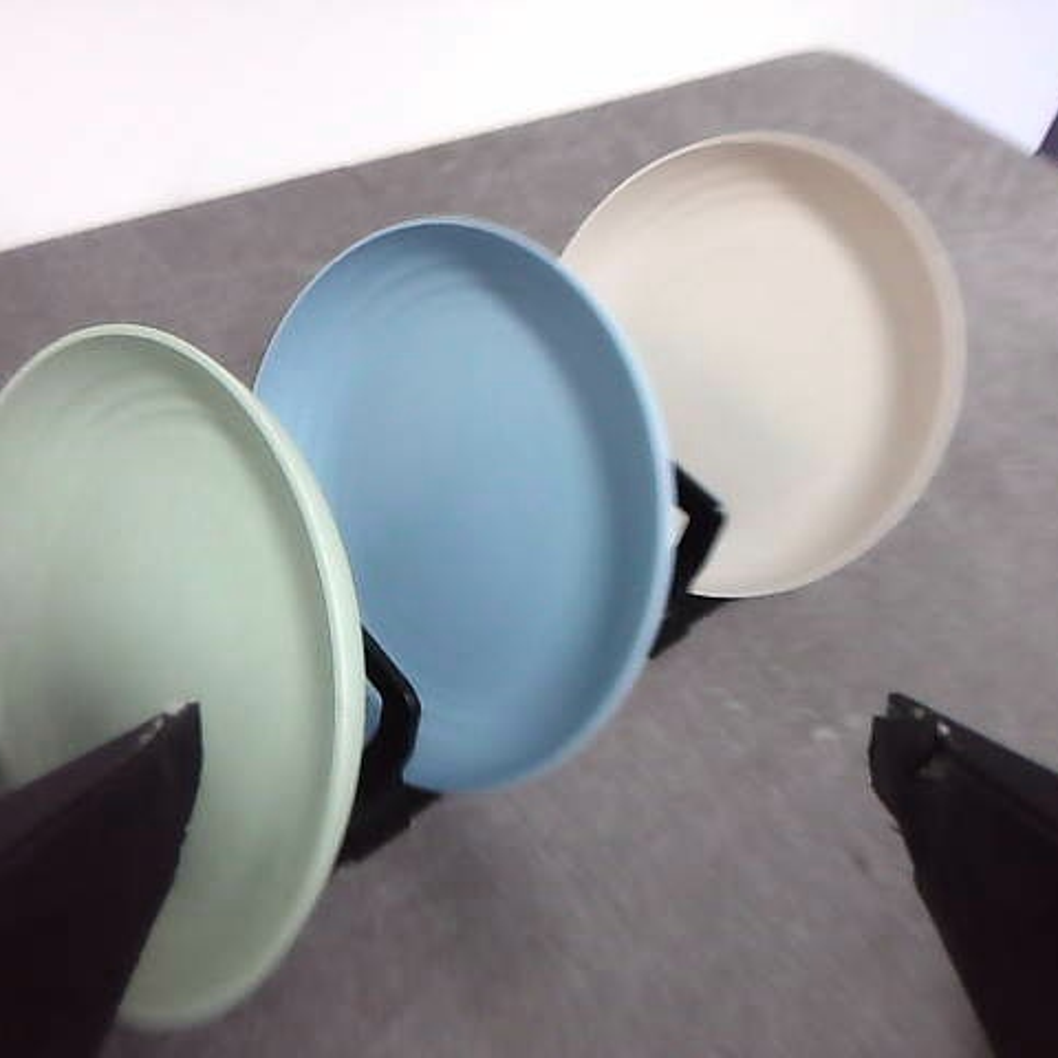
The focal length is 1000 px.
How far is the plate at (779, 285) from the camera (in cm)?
46.6
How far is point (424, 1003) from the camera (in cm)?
35.2
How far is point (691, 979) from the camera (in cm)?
37.1
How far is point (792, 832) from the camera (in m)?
0.420
